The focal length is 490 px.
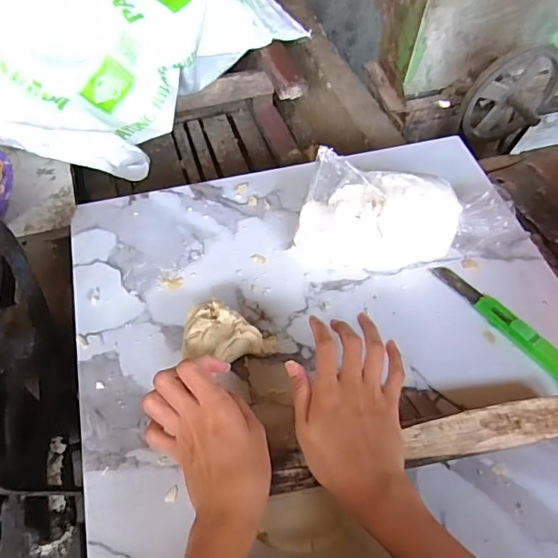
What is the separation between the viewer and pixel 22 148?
866mm

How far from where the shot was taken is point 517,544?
38.8cm

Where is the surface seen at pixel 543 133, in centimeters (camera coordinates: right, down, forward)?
(93.3, -51.4, 175.9)

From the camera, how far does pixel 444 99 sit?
3.170 ft

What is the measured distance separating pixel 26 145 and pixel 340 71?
26.04 inches

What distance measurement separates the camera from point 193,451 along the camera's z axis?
0.362m

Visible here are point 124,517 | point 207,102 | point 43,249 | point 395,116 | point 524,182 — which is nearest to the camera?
point 124,517

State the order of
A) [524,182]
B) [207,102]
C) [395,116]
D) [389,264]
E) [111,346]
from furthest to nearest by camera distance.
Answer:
[207,102], [395,116], [524,182], [389,264], [111,346]

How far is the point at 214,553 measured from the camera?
311 mm

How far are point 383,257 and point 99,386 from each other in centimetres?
30.7

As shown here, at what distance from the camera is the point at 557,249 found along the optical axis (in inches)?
21.57

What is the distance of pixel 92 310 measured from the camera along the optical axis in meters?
0.495

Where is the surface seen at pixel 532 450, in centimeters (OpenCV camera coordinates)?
(21.6, 14.6, 42.3)

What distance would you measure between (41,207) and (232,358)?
56.4cm

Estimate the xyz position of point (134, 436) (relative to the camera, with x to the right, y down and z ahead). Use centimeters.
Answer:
(-12.6, 13.7, 42.9)

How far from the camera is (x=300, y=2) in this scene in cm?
120.6

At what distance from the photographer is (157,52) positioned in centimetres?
87.3

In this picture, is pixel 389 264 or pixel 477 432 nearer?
pixel 477 432

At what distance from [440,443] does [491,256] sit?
0.768ft

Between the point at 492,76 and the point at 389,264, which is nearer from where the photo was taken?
the point at 389,264

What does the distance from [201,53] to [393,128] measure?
0.407 m

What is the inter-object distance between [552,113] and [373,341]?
1.698 m

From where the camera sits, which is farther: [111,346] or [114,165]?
[114,165]
